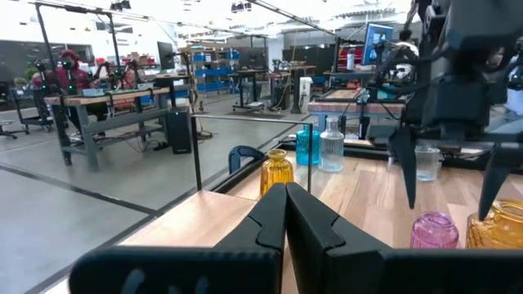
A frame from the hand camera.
Would lifting the ribbed pink vase near (435, 231) straight up in the picture leave it on the right side of the image?
Answer:
yes
The gripper is over the ribbed pink vase near (435, 231) and must go to the yellow vase near (276, 167). Which way across the image should it move, right or left?
Answer:
left
A robot must accept the correct claim about distance to the camera. Which does it accept: the yellow vase near (276, 167) is nearer or the ribbed pink vase near (435, 231) is nearer?
Answer:
the ribbed pink vase is nearer
If the yellow vase near (276, 167) and the amber vase near (494, 233) swapped places, which one would move rightward in the picture, the yellow vase near (276, 167) or the amber vase near (494, 233)?
Answer:
the yellow vase
Suppose the amber vase near (494, 233) were placed in the yellow vase near (276, 167)'s spot. Would it appear larger in the camera image than it does now?
Answer:
no
